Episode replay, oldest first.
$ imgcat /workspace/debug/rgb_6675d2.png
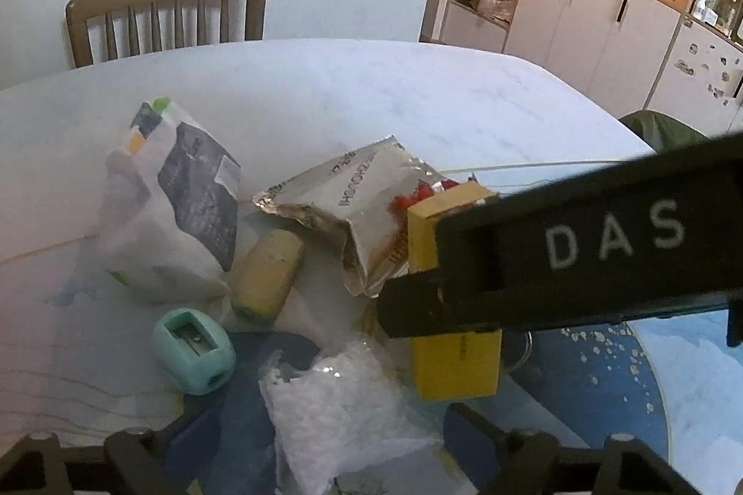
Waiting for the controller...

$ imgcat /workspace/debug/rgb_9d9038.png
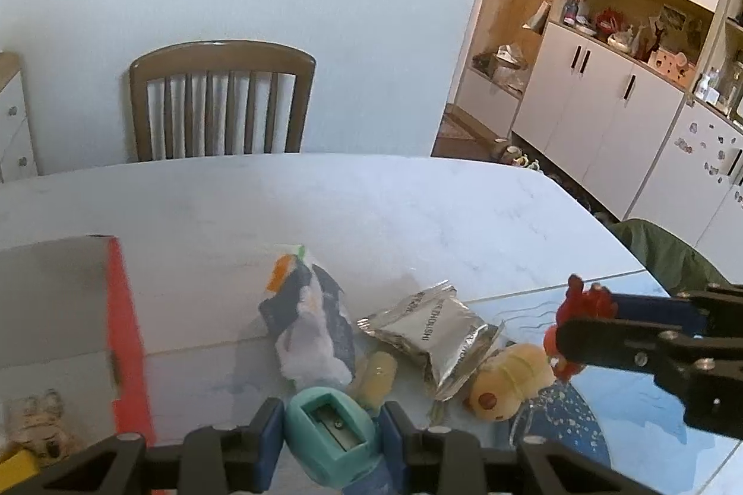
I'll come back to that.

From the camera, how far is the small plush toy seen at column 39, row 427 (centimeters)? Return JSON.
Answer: {"value_cm": 21.8}
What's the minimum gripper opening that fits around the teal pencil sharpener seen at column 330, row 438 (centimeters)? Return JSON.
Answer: {"value_cm": 2.5}
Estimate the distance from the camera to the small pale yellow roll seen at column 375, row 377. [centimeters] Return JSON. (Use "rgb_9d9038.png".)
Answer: {"value_cm": 31.7}
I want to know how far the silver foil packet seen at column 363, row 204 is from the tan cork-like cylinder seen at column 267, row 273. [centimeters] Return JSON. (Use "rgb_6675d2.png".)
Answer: {"value_cm": 5.4}
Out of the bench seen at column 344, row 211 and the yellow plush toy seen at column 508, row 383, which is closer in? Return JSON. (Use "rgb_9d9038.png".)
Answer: {"value": "yellow plush toy"}
